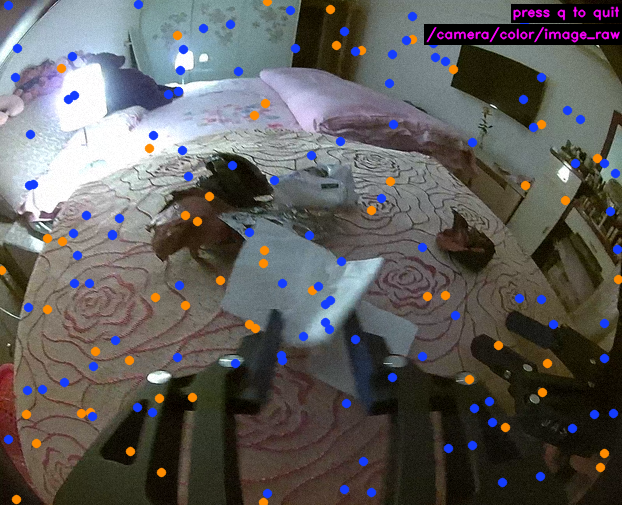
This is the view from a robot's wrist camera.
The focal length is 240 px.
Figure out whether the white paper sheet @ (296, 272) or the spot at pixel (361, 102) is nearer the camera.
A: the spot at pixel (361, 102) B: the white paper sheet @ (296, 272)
B
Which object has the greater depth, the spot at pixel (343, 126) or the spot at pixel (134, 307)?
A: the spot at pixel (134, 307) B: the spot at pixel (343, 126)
B
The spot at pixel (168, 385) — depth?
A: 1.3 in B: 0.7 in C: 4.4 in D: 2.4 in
D
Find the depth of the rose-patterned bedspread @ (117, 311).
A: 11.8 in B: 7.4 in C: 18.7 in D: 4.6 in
D
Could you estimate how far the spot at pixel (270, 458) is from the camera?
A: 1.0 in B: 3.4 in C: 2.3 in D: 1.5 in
B
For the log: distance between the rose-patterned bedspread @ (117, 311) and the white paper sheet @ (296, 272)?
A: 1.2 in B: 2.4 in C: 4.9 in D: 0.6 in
C
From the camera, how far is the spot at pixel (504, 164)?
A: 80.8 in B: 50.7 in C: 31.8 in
B
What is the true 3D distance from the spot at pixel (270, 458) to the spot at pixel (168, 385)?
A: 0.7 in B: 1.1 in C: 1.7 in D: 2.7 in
D
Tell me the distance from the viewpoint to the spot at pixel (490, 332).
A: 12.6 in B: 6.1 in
B
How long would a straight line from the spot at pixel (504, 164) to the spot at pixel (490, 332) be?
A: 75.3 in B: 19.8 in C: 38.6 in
A
